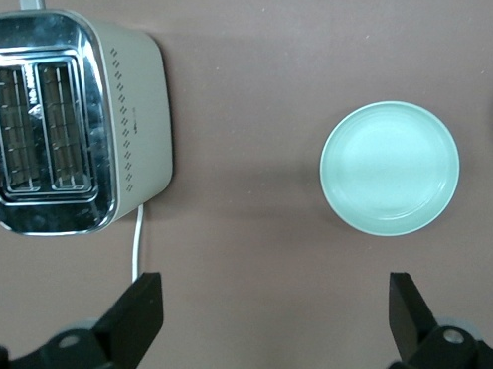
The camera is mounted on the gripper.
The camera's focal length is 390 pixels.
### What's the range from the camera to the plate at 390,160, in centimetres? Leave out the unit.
57.2

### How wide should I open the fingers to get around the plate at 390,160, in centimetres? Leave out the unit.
19.9

